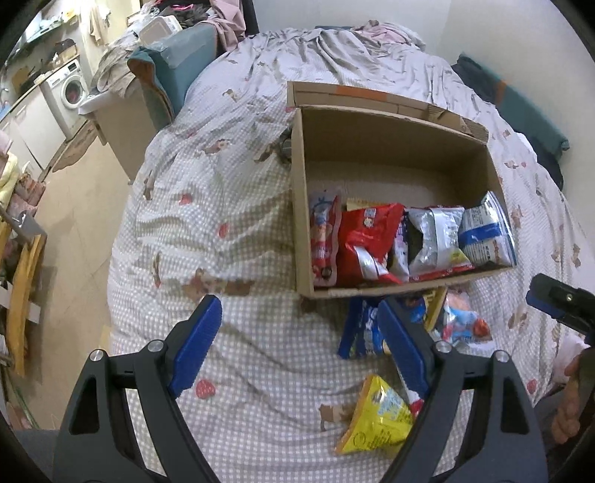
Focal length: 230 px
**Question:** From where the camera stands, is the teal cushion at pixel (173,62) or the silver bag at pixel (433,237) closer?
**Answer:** Between the teal cushion at pixel (173,62) and the silver bag at pixel (433,237), the lens is nearest to the silver bag.

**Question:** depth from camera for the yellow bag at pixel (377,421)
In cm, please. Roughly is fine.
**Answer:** In camera coordinates, the yellow bag at pixel (377,421) has a depth of 15 centimetres.

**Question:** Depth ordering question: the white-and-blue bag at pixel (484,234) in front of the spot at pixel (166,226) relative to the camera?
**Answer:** Yes

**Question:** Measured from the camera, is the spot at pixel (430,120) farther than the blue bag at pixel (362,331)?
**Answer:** Yes

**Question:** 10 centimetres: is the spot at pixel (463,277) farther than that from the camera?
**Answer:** Yes

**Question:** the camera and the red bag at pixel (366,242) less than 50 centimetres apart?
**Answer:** Yes

